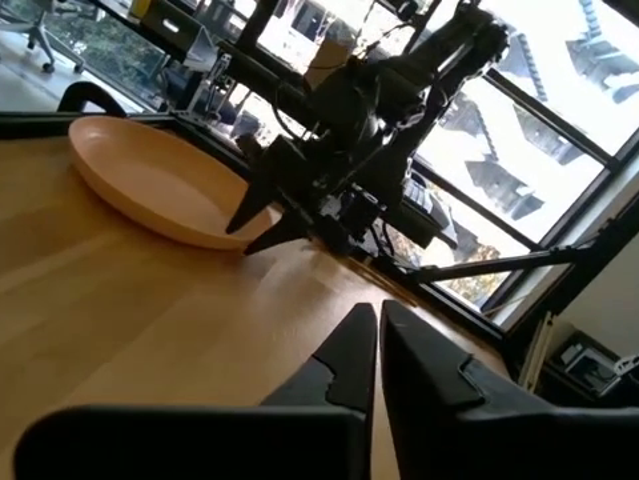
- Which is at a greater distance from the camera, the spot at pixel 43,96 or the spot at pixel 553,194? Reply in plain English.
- The spot at pixel 553,194, by depth.
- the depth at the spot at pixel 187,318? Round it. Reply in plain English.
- 35 cm.
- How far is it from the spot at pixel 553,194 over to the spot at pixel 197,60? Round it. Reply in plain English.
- Just about 233 cm.
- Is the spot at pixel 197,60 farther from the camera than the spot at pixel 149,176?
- yes
